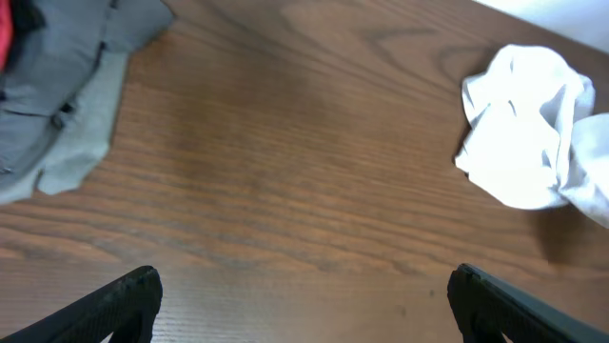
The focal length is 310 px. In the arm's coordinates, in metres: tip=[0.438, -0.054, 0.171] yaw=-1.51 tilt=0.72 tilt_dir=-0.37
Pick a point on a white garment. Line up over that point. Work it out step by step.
White garment: at (534, 155)
Going straight down, the gripper lands at: (231, 248)
Gap right in the picture ≈ 0.349 m
Gap up in the picture ≈ 0.106 m
Picture right, in the arm's axes = (cos(yaw), sin(yaw)) = (cos(-1.51), sin(-1.51)) = (0.061, -0.998)
Picture up, in the arm's axes = (-sin(yaw), cos(yaw)) = (0.998, 0.061)
Move = gap right × picture right + gap up × picture up = 0.349 × (0.061, -0.998) + 0.106 × (0.998, 0.061) = (0.127, -0.342) m
Target = tip + move = (0.438, -0.054) + (0.127, -0.342) = (0.565, -0.396) m
Distance to move = √(0.127² + (-0.342)²) = 0.365 m
Lined up before moving (within 0.02 m)? 0.365 ≥ 0.02, so no
